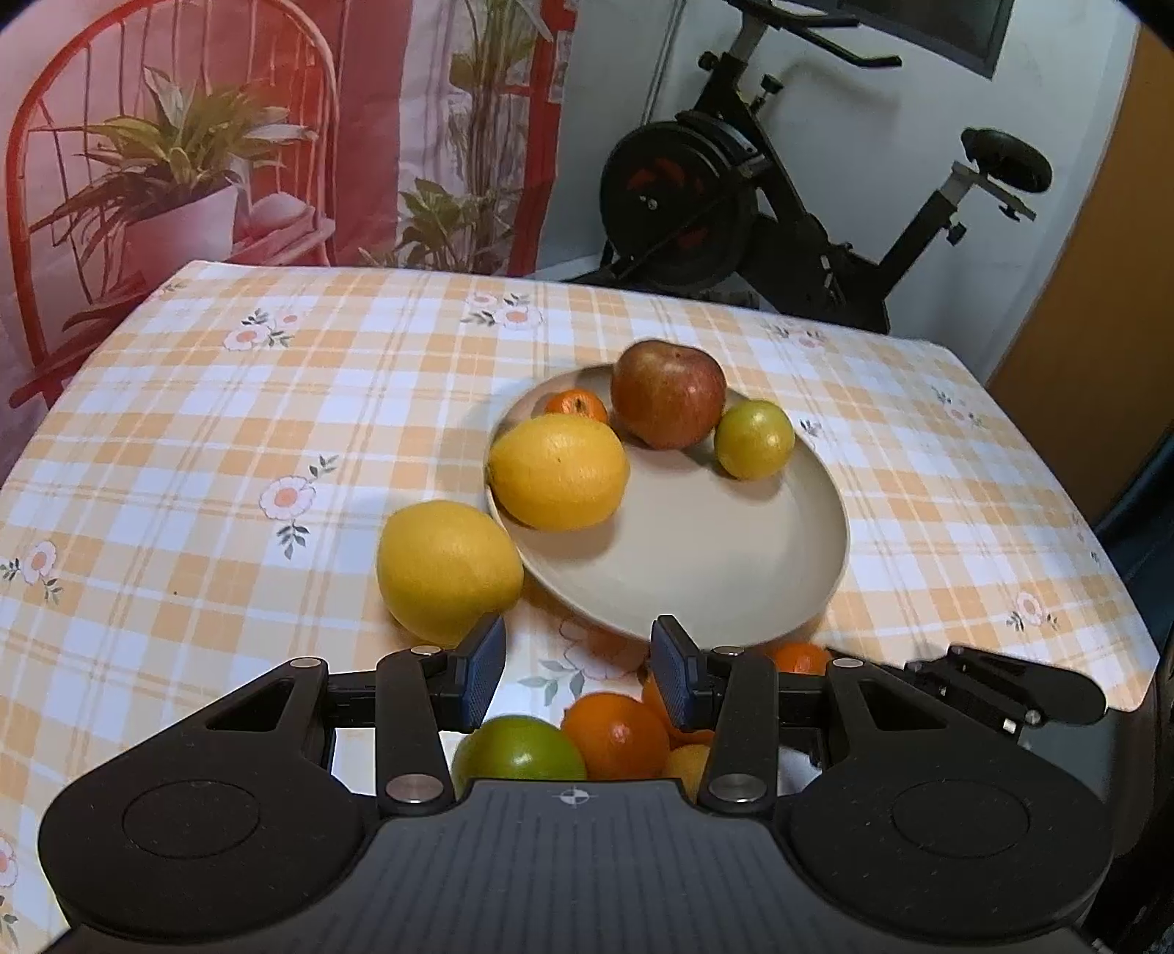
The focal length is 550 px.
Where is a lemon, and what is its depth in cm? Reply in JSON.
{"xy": [446, 564], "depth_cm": 19.4}
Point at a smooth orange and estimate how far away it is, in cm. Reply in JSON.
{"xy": [621, 740], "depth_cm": 17.9}
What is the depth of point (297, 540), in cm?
24.5
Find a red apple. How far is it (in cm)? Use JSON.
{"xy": [666, 389], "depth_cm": 28.3}
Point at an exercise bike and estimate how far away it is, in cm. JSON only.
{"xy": [679, 190], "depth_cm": 120.2}
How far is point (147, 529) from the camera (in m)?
0.228
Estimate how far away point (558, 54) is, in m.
0.725
